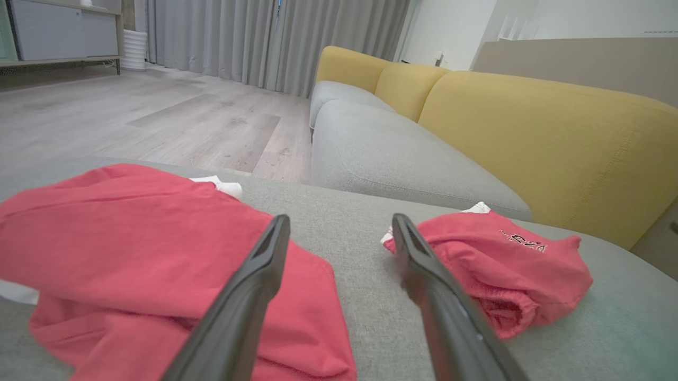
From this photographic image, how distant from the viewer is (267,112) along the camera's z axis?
2219mm

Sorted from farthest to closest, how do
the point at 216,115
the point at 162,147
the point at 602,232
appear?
the point at 216,115 → the point at 162,147 → the point at 602,232

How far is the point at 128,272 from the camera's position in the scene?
0.135 metres

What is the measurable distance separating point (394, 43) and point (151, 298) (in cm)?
378.4

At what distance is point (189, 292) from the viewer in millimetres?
134

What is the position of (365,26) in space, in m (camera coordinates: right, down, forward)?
(0.311, -2.143, 3.082)

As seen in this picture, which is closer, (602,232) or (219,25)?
(602,232)

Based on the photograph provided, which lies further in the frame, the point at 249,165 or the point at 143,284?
the point at 249,165

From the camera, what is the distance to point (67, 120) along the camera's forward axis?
1188mm

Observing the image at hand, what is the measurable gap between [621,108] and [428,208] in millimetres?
596

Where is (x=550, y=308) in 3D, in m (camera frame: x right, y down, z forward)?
(0.167, 0.084, 0.199)

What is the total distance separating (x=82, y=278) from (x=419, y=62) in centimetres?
285.2

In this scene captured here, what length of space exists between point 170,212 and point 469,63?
2020 millimetres

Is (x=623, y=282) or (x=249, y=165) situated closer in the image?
(x=623, y=282)

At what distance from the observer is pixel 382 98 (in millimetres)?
2311

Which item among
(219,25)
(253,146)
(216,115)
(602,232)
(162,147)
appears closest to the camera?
(602,232)

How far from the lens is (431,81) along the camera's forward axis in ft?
5.040

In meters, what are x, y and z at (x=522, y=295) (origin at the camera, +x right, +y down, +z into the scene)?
(0.131, 0.066, 0.182)

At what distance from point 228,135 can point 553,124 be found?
1507mm

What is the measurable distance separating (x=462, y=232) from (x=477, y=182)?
52.8 centimetres

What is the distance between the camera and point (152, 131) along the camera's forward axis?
131.4cm

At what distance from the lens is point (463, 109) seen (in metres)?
1.163

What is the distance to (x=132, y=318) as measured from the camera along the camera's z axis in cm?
12.3
